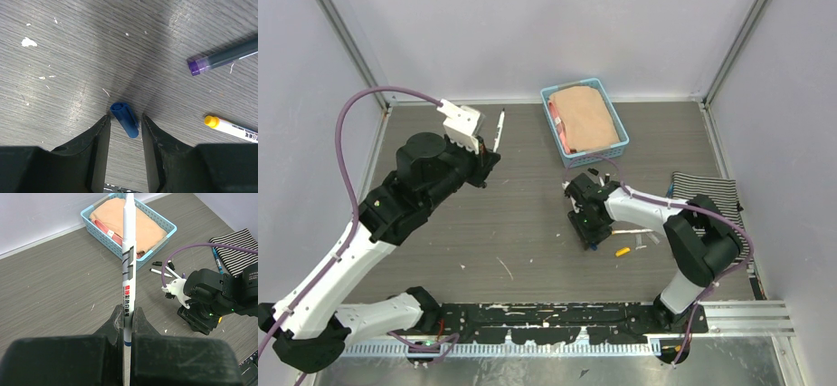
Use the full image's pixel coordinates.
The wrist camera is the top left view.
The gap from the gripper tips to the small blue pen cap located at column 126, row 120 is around 1.0 centimetres.
